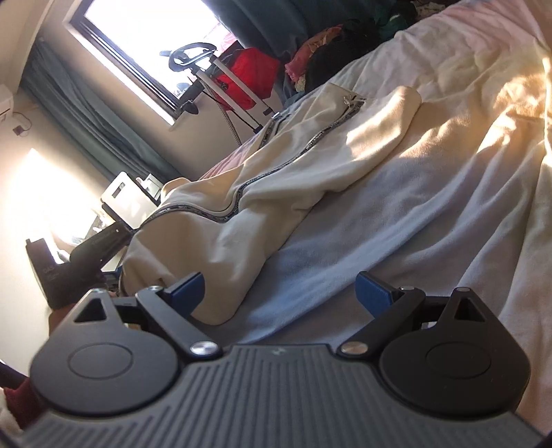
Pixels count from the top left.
1. Compute the depth of pixel (326, 119) in camera coordinates. Reply in plain English.
The distance between the lens and pixel (326, 119) is 0.414 meters.
2. From where the camera sits, does pixel (299, 271) lie nearer than pixel (299, 337)?
No.
3. Camera-to-pixel (400, 256) range? Reply in plain English.
Pixel (400, 256) appears at a camera distance of 0.185 meters.
